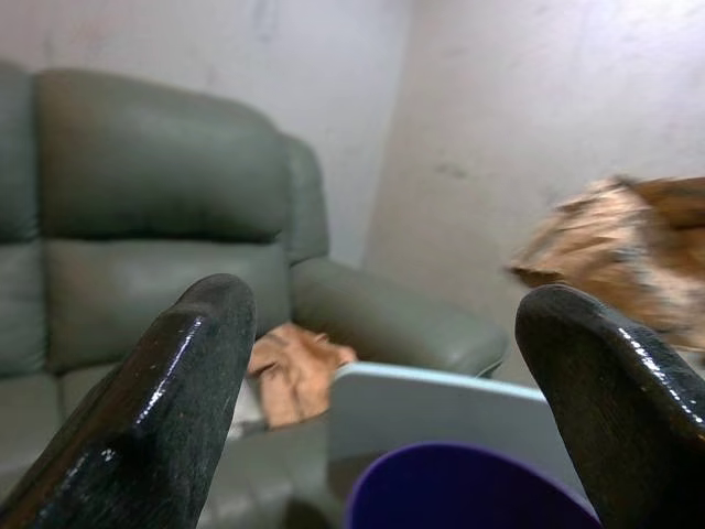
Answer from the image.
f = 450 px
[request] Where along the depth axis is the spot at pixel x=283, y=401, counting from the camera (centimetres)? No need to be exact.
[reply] 83 centimetres.
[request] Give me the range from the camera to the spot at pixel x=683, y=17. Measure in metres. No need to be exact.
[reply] 0.95 metres.
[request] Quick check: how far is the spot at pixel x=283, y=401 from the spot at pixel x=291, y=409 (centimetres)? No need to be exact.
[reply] 2 centimetres.
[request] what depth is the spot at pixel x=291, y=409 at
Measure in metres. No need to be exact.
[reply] 0.83 metres.
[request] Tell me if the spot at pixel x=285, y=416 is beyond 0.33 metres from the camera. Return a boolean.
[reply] True
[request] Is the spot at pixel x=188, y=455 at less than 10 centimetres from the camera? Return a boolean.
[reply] True
